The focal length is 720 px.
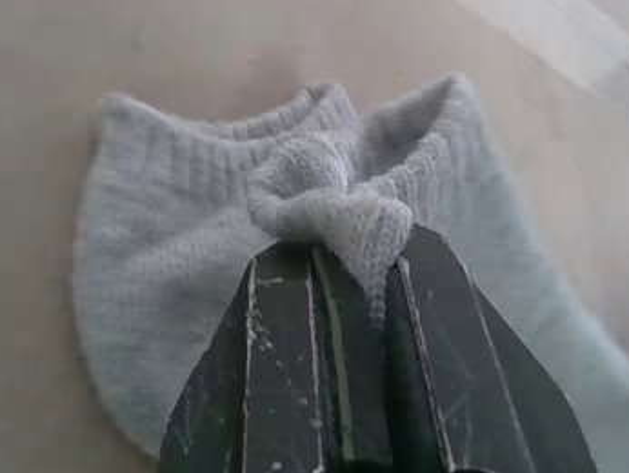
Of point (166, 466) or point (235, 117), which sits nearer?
point (166, 466)

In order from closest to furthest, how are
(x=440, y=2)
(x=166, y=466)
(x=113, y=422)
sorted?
1. (x=166, y=466)
2. (x=113, y=422)
3. (x=440, y=2)

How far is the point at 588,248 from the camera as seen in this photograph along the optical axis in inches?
9.65

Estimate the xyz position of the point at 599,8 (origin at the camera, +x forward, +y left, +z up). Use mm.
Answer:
(317, -125, 101)

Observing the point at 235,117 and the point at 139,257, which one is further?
the point at 235,117

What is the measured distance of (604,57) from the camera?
307 mm

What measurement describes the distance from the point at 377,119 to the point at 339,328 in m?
0.063

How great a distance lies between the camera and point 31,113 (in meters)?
0.110

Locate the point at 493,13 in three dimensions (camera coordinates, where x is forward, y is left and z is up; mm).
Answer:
(242, -60, 75)

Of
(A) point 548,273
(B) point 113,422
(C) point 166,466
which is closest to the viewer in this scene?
(C) point 166,466

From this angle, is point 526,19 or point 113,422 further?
point 526,19

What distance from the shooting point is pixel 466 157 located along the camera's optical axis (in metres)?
0.119

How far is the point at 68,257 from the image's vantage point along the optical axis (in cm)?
10.8

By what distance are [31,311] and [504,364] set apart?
0.069 m

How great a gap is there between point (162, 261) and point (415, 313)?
4.7cm

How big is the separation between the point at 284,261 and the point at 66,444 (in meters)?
0.048

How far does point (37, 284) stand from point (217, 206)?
1.18 inches

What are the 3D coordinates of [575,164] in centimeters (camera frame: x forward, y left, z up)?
(25.7, -9.2, 2.6)

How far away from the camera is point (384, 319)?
2.83 inches

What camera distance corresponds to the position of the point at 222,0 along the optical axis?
0.149 meters

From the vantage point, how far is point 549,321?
0.423 feet

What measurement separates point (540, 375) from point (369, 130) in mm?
67

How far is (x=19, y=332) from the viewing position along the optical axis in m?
0.101
